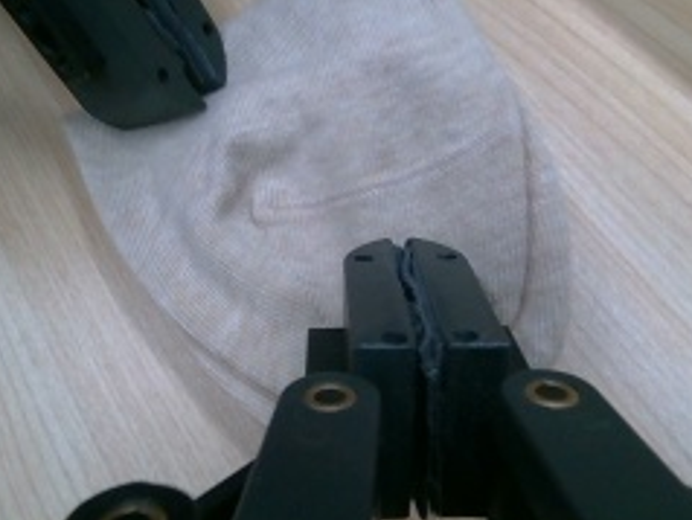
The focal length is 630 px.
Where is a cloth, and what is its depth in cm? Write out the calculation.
Position in the image: (361, 140)
Opposite edges: (184, 327), (517, 97)
Span in the image = √((517 - 184)² + (327 - 97)²) = 405 px
Real span ≈ 8.2 cm
Depth = focal length × real span / span in the image = 630 × 8.2 / 405 = 12.8 cm
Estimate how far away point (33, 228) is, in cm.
13.8
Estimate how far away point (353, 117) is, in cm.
14.0
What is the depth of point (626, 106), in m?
0.139
